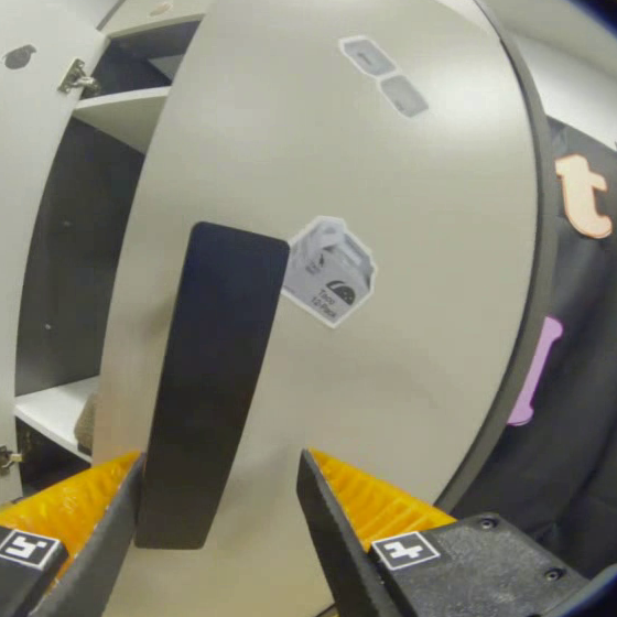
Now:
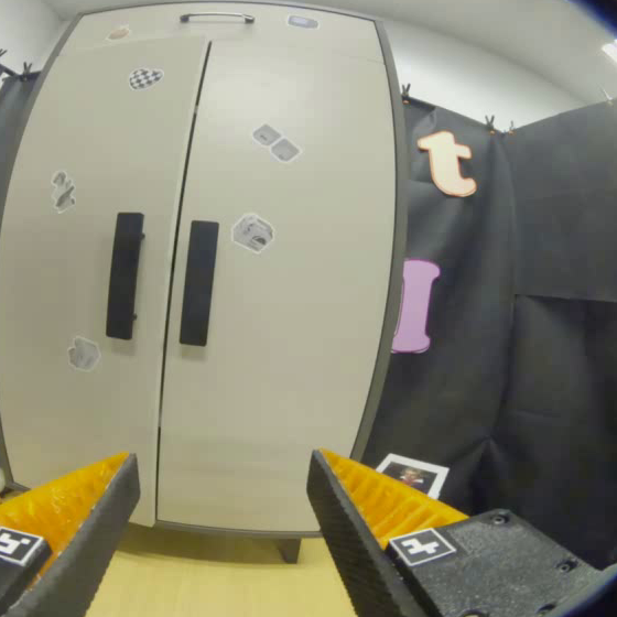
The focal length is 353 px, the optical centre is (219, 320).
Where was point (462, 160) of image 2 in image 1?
[597, 192]
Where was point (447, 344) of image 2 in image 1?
[549, 418]
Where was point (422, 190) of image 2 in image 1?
[561, 225]
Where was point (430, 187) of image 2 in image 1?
[565, 223]
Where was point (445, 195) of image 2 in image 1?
[579, 235]
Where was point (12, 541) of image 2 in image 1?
on the gripper
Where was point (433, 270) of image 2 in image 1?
[556, 328]
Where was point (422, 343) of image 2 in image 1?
[525, 414]
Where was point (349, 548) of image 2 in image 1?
on the gripper
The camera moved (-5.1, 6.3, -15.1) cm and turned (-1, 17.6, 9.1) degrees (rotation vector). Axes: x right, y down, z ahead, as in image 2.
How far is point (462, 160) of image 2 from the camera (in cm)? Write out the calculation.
Same point in image 1: (597, 192)
Lens distortion: too large to triangulate
Estimated depth ~ 79.9 cm
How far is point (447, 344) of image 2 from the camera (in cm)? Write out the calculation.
Same point in image 1: (549, 418)
Lens distortion: too large to triangulate
Estimated depth ~ 92.8 cm
